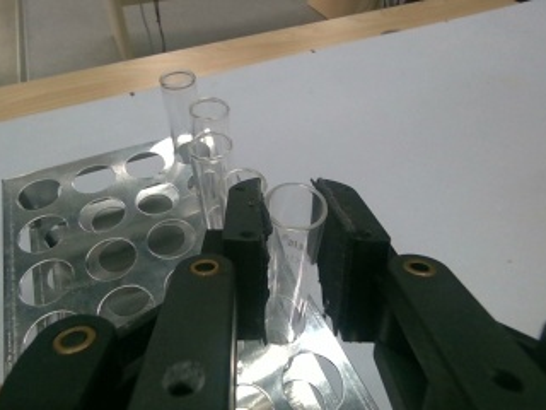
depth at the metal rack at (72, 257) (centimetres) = 13.7
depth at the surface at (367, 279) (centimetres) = 8.3
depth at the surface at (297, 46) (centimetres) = 46.1
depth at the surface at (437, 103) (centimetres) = 35.6
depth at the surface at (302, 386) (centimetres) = 11.4
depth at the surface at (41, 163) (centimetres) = 27.3
